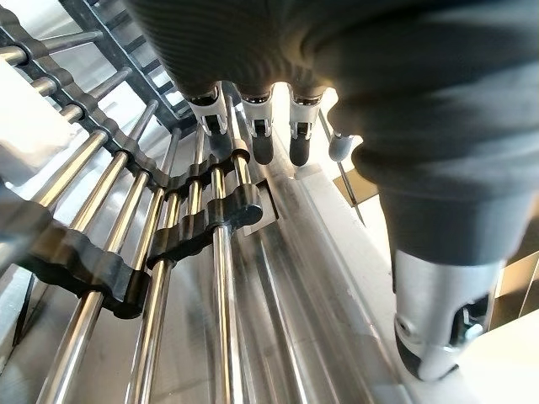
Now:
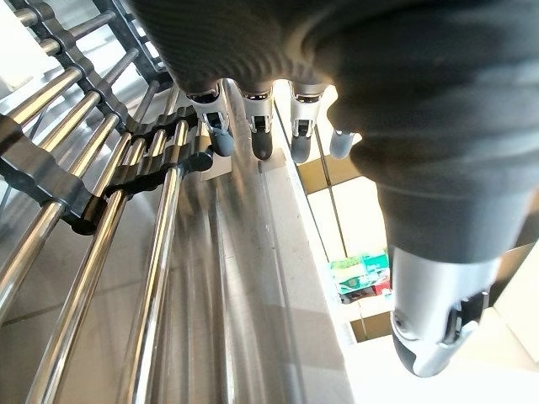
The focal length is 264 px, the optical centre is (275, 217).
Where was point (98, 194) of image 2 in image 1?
[138, 267]
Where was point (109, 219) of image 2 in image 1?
[156, 300]
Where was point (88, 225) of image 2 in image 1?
[132, 308]
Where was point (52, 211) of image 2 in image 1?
[93, 302]
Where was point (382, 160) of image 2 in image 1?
on the gripper
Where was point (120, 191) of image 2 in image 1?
[162, 261]
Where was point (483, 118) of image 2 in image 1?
on the gripper
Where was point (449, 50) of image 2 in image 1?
on the gripper
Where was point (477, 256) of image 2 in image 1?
on the gripper
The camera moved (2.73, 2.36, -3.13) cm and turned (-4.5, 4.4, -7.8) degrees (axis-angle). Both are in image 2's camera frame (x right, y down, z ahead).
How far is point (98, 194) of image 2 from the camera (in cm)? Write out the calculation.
Match in image 1: (138, 267)
Lens distortion: small
Without the rotation = (138, 267) rotated by (4.5, -4.4, 7.8) degrees = (108, 227)
Shift in y = 227 - 194 = 33 px
Pixels from centre = 227 - 217 = 10 px
Depth = (focal length * move down - pixels from centre * move ahead) / shift = (264 * 2.36 - 10 * (-3.13)) / 33 = (623.04 - (-31.3)) / 33 = 654.34 / 33 = 19.8 cm
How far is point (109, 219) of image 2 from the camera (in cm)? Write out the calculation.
Match in image 1: (156, 300)
Lens distortion: small
Without the rotation = (156, 300) rotated by (4.5, -4.4, 7.8) degrees = (124, 262)
Shift in y = 262 - 219 = 43 px
Pixels from centre = 262 - 217 = 45 px
Depth = (focal length * move down - pixels from centre * move ahead) / shift = (264 * 2.36 - 45 * (-3.13)) / 43 = (623.04 - (-140.85)) / 43 = 763.89 / 43 = 17.8 cm
